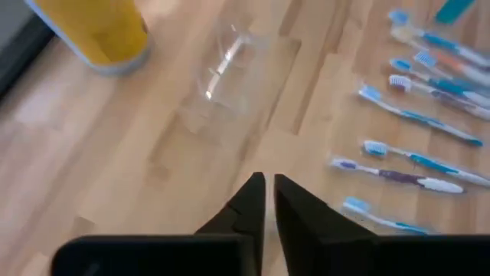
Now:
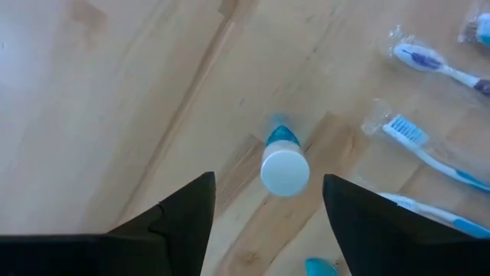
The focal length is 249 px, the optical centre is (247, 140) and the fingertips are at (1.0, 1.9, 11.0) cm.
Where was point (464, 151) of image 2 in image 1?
[393, 210]
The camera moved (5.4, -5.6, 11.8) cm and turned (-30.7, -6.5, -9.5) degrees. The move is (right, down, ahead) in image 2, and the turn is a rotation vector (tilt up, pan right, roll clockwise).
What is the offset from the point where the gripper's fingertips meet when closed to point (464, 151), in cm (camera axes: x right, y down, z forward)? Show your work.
Match in image 1: (393, 210)
Lens distortion: small
Corrected for the turn = (393, 210) rotated by (30.7, 6.5, 9.5) degrees = (426, 101)
Shift in y = 101 - 151 = -50 px
Pixels from centre = 101 - 140 = -39 px
Depth = (focal length × move down - pixels from centre × move ahead) / shift = (249 × (-5.6) - (-39) × 11.8) / (-50) = (-1394.4 - (-460.2)) / (-50) = -934.2 / (-50) = 18.7 cm
Right of the camera ≈ 16.6 cm
Down from the camera ≈ 0.8 cm
Offset = (right, down, depth) - fingertips = (16.6, 0.8, 18.7) - (1.0, 1.9, 11.0) = (15.6, -1.1, 7.7) cm
If I closed now, would that point be between the fingertips? no
